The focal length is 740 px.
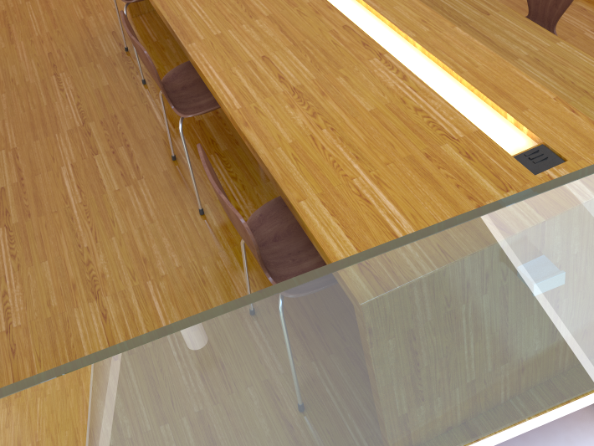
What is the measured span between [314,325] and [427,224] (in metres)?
0.39

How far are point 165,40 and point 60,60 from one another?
0.58 m

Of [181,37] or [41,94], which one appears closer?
[181,37]

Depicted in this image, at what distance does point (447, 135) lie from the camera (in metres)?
1.88

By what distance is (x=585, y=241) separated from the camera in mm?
1553

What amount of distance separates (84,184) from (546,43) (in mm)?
1910

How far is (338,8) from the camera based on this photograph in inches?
101

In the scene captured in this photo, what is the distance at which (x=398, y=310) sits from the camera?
1498 millimetres

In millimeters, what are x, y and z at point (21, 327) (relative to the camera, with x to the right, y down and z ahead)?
(-935, 355, 2542)

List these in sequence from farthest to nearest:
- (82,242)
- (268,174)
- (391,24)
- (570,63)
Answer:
(82,242) > (570,63) > (391,24) > (268,174)

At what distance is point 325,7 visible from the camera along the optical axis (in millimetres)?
2538

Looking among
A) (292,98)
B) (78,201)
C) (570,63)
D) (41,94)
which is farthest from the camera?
(41,94)

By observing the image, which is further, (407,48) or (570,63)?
(570,63)

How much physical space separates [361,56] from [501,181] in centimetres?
73

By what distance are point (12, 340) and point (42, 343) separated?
0.39 ft

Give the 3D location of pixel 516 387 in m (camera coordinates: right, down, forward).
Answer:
(0.54, 0.40, 1.81)

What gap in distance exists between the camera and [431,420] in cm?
178

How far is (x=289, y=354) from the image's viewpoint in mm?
1473

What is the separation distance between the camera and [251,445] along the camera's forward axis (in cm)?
161

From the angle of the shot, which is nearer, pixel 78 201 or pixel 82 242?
pixel 82 242

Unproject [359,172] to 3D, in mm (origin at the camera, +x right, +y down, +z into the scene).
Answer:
(155, -125, 1840)

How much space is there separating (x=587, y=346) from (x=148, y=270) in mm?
1493

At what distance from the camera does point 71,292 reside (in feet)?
8.61
